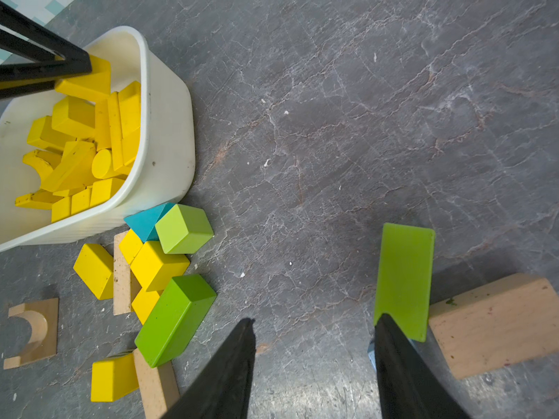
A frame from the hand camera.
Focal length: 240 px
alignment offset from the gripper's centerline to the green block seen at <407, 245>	Right 0.056 meters, up 0.004 meters.
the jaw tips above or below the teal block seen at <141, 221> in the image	Below.
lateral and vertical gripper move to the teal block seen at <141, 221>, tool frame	Left 0.159 meters, down 0.024 meters.
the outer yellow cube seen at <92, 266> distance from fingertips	0.285 meters.
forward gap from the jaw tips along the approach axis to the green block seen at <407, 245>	0.052 meters.
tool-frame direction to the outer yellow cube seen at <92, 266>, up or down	Down.
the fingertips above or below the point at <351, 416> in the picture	Above.
